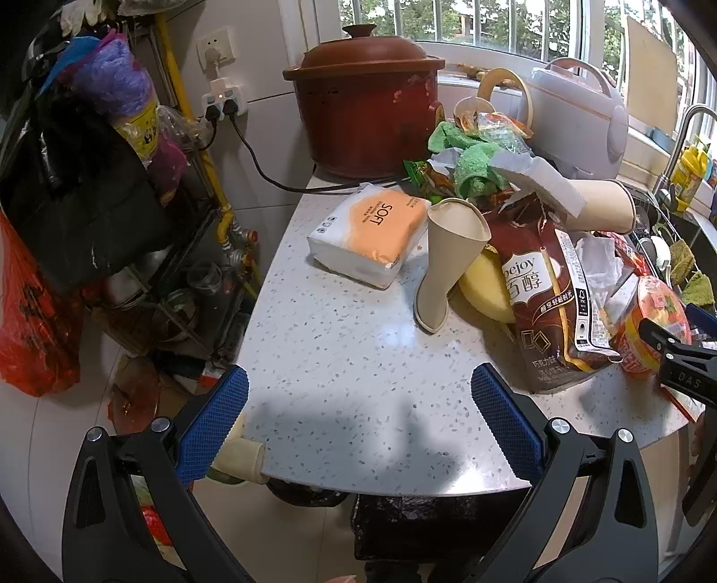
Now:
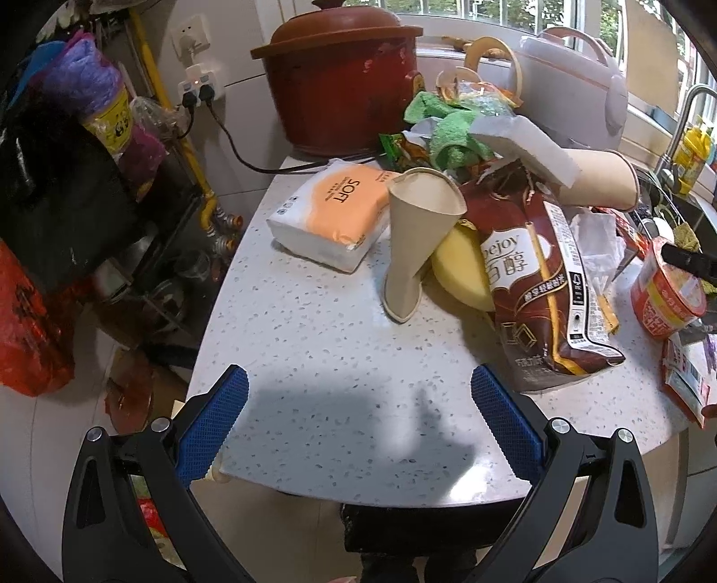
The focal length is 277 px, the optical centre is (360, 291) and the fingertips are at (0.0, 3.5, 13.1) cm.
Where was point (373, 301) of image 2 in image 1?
[406, 314]
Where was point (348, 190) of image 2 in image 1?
[382, 214]
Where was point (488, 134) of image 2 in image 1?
[509, 170]
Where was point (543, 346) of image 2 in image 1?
[556, 348]
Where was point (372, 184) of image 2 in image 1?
[403, 209]
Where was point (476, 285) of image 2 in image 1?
[498, 300]
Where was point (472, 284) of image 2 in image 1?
[495, 299]
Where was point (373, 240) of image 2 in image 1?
[404, 260]
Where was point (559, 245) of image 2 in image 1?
[567, 266]
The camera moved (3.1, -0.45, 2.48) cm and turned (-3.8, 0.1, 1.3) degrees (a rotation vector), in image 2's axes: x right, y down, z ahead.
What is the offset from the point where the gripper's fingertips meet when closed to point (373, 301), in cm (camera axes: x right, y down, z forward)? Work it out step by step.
Match in image 1: (406, 314)
Lens distortion: small
Corrected for the turn = (406, 314) rotated by (3.8, -0.1, -1.3) degrees = (406, 295)
Shift in x = 406 - 373 = 33 px
Pixels from centre = 406 - 360 = 46 px
Depth = (focal length × move right - pixels from centre × move ahead) / shift = (277 × 3.1 - 46 × 2.48) / 33 = (858.7 - 114.08) / 33 = 744.62 / 33 = 22.6 cm
Right of the camera = (x - centre x) × depth / focal length = (373 - 360) × 22.6 / 277 = 1.1 cm
Down from the camera = (y - centre y) × depth / focal length = (301 - 291) × 22.6 / 277 = 0.8 cm
From the fingertips = (right, down, depth) - fingertips = (1.1, 0.8, 22.6) - (0.0, 3.5, 13.1) = (1.1, -2.7, 9.5) cm
Between the fingers? no
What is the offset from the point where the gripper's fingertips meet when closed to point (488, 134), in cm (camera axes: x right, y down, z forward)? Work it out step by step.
Match in image 1: (509, 170)
Lens distortion: too large to triangulate
Depth by eye ≈ 15.4 cm
Right of the camera ≈ 8.9 cm
Down from the camera ≈ -10.9 cm
From the fingertips = (right, down, depth) - fingertips = (8.9, -10.9, 15.4) - (0.0, 3.5, 13.1) = (8.9, -14.4, 2.3) cm
Between the fingers? no
